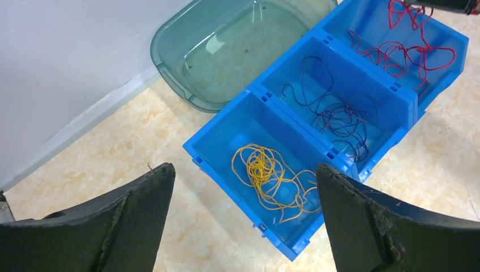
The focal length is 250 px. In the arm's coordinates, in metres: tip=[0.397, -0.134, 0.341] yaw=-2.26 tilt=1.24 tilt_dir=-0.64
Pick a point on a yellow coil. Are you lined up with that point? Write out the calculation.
Yellow coil: at (265, 168)
Spot straight below the gripper: (267, 209)
Error right in the image ≈ 0.001 m
Error up in the image ≈ 0.063 m
Image right, in the arm's axes = (cos(yaw), sin(yaw)) = (cos(-2.26), sin(-2.26)) = (-0.636, -0.772)
Image up, in the arm's axes = (-sin(yaw), cos(yaw)) = (0.772, -0.636)
Move = error right × image right + error up × image up = 0.001 × (-0.636, -0.772) + 0.063 × (0.772, -0.636) = (0.048, -0.041) m
Target = tip + move = (0.397, -0.134) + (0.048, -0.041) = (0.445, -0.175) m
Length of the move = √(0.048² + (-0.041)²) = 0.063 m
Lined up (within 0.02 m)? 0.063 ≥ 0.02, so no
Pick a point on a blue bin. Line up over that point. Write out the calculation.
Blue bin: at (251, 121)
Spot straight below the gripper: (267, 209)
Error right in the image ≈ -0.027 m
Error up in the image ≈ 0.168 m
Image right, in the arm's axes = (cos(yaw), sin(yaw)) = (cos(-2.26), sin(-2.26)) = (-0.636, -0.772)
Image up, in the arm's axes = (-sin(yaw), cos(yaw)) = (0.772, -0.636)
Move = error right × image right + error up × image up = -0.027 × (-0.636, -0.772) + 0.168 × (0.772, -0.636) = (0.147, -0.086) m
Target = tip + move = (0.397, -0.134) + (0.147, -0.086) = (0.544, -0.220) m
Length of the move = √(0.147² + (-0.086)²) = 0.170 m
Already lined up (within 0.02 m)? 0.170 ≥ 0.02, so no
